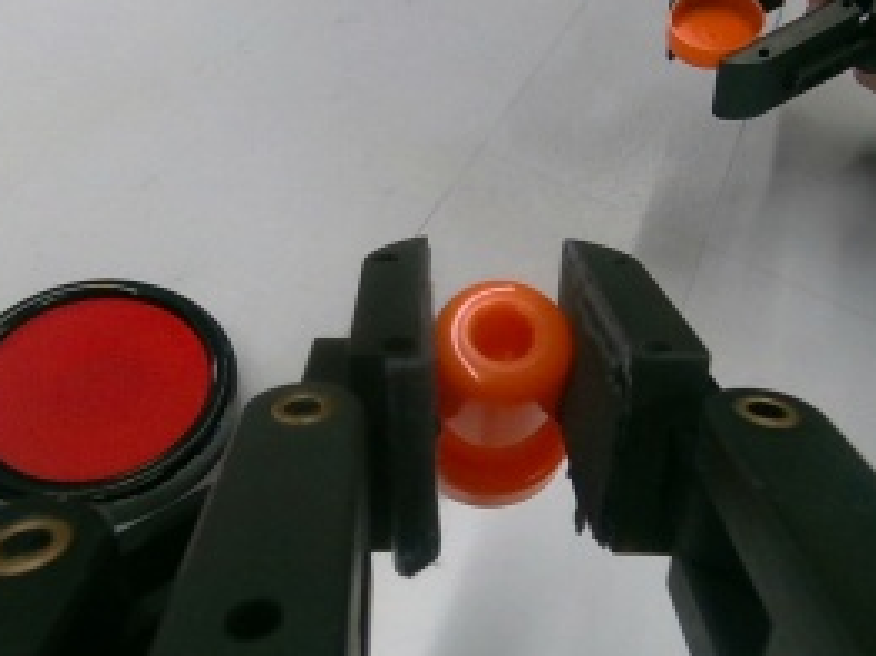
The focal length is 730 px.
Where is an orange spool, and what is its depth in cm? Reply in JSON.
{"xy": [499, 329], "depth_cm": 9.8}
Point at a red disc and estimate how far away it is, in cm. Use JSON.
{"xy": [91, 386], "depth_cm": 18.1}
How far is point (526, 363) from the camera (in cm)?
9.5
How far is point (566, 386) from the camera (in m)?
0.10
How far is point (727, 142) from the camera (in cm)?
31.1
